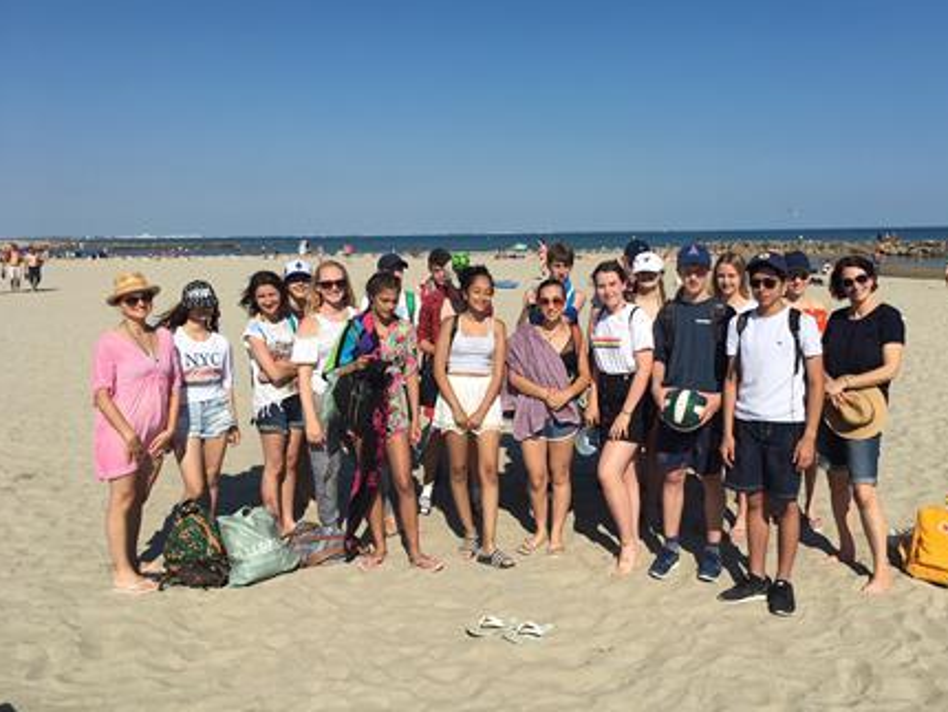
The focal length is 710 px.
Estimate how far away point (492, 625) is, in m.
4.266
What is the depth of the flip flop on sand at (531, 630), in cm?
419.5
